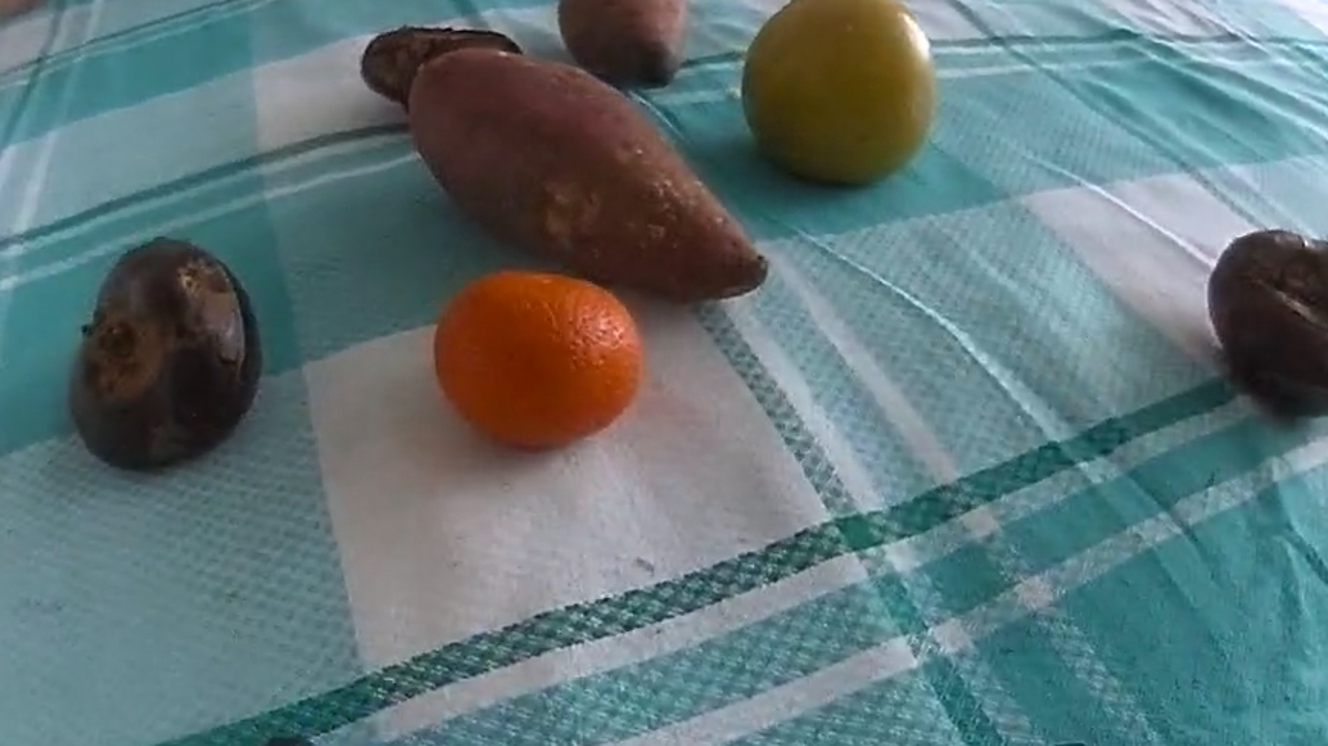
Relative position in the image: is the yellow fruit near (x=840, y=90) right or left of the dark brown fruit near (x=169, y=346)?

right

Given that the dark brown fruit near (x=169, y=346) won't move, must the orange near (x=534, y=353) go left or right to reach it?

left

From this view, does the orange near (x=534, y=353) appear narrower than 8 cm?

Yes.

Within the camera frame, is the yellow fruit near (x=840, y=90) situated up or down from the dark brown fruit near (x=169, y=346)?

up

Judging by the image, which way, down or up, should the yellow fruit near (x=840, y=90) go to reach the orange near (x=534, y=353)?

down

